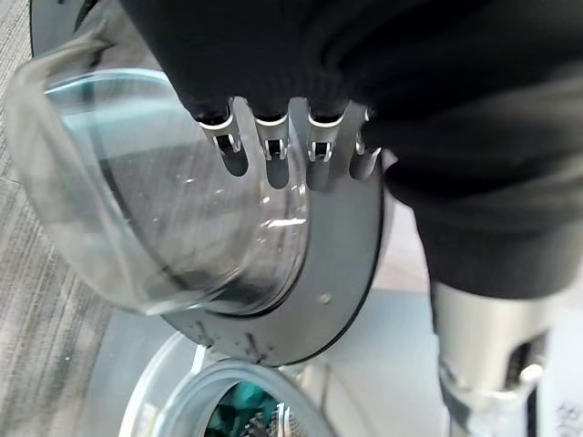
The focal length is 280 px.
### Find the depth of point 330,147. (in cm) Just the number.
14.4

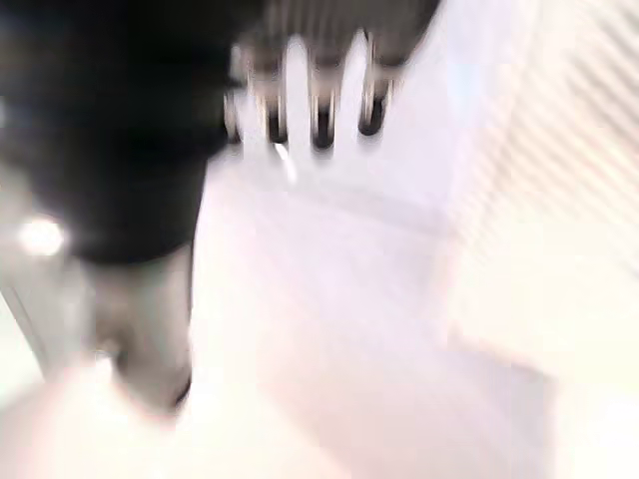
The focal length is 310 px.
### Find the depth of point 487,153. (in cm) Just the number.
25.0

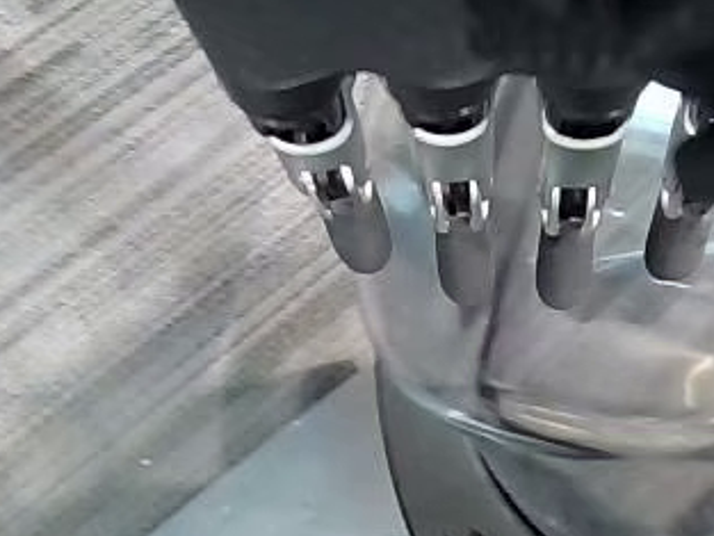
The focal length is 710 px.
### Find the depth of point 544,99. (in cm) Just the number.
12.7

